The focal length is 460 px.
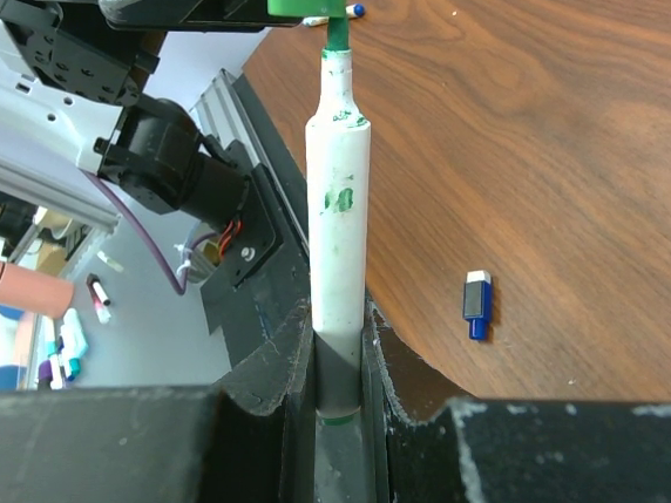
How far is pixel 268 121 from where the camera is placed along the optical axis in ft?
1.79

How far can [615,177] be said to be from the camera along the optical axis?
24.5 cm

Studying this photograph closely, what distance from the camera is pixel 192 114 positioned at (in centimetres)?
70.6

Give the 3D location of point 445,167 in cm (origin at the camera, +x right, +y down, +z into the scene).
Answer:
(7.9, -6.1, 33.1)

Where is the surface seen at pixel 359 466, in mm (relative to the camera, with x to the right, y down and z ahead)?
(15, 133, 283)

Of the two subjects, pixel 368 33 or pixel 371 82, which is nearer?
pixel 371 82

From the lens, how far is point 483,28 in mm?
356

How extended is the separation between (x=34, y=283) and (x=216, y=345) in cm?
46.9

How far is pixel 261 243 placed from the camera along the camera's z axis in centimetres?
43.6

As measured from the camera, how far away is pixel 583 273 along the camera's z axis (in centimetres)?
23.8

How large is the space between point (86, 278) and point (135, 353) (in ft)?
0.91

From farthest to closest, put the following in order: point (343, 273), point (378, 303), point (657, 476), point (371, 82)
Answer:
point (371, 82), point (378, 303), point (343, 273), point (657, 476)

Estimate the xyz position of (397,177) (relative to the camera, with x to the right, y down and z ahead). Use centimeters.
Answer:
(4.8, -5.8, 36.0)

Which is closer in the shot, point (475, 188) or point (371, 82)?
point (475, 188)

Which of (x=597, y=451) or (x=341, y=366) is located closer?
(x=597, y=451)

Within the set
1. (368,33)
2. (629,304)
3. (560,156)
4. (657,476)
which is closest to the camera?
(657,476)

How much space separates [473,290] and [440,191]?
0.289 feet

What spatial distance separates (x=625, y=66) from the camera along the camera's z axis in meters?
0.26

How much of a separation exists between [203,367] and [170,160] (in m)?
0.19

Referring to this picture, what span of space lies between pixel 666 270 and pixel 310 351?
0.20 metres

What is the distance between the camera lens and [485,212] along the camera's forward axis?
0.29m

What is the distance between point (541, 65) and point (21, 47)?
31.2cm

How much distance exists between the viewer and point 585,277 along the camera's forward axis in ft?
0.78
